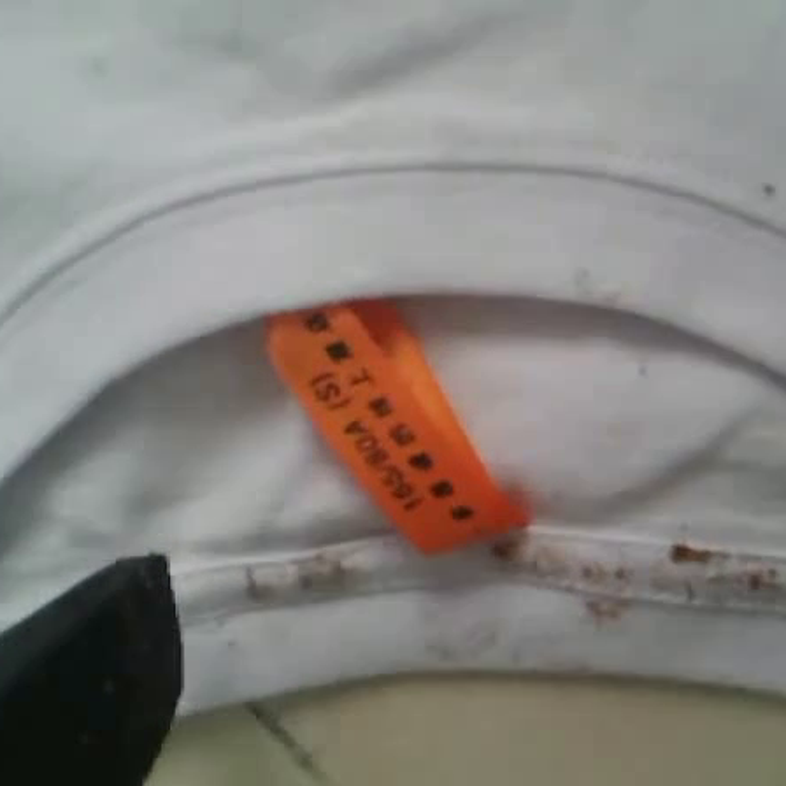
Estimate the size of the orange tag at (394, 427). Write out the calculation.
True span ≈ 4.0 cm
Edge pixels: (315, 309), (470, 541)
Apparent span = √((470 − 315)² + (541 − 309)²) = 279 px
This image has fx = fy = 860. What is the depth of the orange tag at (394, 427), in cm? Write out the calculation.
Depth = focal length × true span / apparent span = 860 × 4.0 / 279 = 12.3 cm
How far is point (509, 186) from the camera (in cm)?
11.9
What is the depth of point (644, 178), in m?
0.118
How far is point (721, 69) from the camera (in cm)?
11.5
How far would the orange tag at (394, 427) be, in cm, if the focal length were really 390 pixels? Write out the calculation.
Depth = focal length × true span / apparent span = 390 × 4.0 / 279 = 5.6 cm
